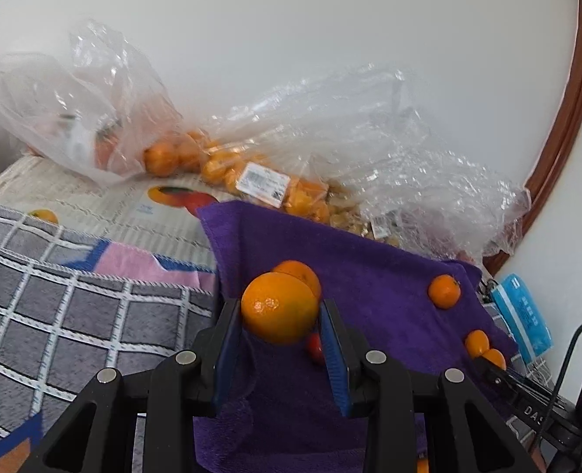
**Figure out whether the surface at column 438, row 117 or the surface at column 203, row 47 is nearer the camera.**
The surface at column 203, row 47

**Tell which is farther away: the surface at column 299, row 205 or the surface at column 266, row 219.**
The surface at column 299, row 205

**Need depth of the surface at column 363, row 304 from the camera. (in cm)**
24 centimeters

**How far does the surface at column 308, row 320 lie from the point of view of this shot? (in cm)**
11 centimeters

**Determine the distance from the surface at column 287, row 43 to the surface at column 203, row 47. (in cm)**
11 centimeters

